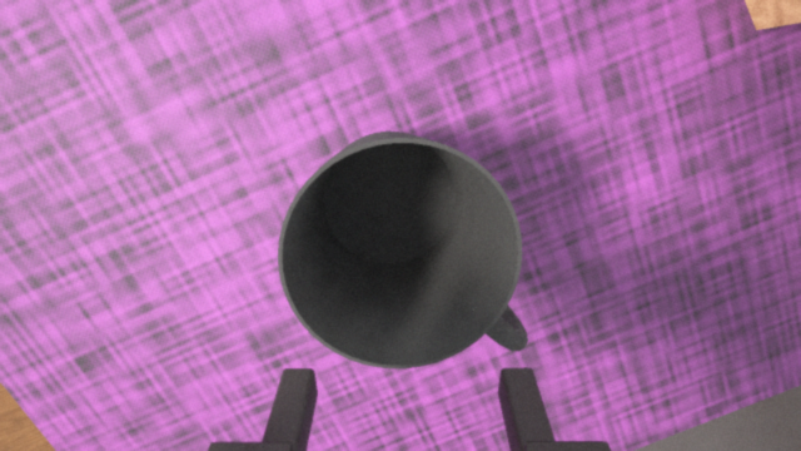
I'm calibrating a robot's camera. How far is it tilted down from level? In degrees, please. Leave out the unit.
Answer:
74
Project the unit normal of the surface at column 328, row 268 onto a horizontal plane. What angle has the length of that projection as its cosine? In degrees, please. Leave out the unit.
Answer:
3
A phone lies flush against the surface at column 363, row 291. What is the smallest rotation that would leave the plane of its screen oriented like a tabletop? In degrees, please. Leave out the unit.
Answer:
87
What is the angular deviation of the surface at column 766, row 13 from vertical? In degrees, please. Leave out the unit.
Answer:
0
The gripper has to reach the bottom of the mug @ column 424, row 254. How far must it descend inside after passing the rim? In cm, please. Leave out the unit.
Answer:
9.9
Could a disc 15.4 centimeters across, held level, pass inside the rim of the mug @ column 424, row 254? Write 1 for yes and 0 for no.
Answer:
0
